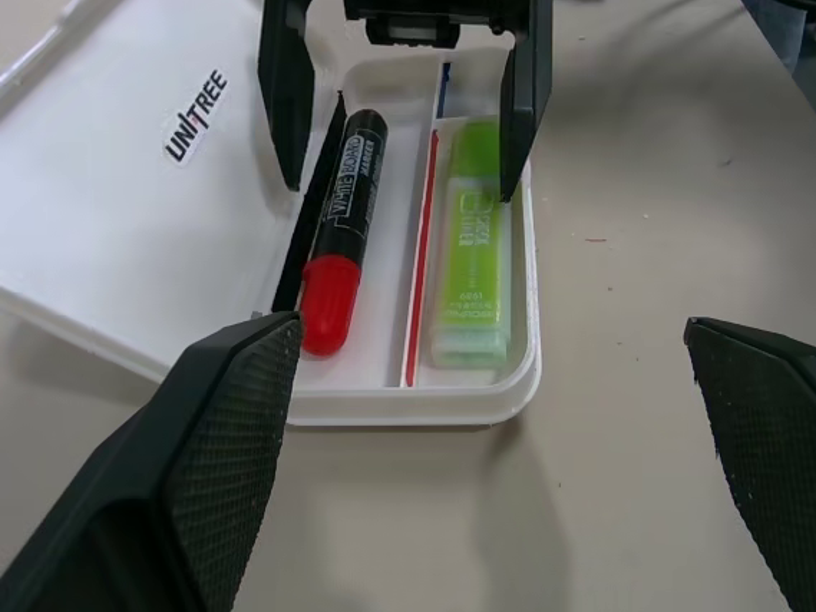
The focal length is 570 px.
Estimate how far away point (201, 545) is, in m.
0.063
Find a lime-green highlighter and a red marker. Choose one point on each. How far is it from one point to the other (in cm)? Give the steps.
Lime-green highlighter: at (473, 241), depth ~ 18.8 cm
Red marker: at (337, 227), depth ~ 19.9 cm
Offset in the image plane ~ 4.8 cm
Depth offset = 19.9 - 18.8 = 1.1 cm
Distance = sqrt(offset in the image plane**2 + depth offset**2) = sqrt(4.8**2 + 1.1**2) = 4.9 cm
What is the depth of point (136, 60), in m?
0.183
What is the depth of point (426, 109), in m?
0.261
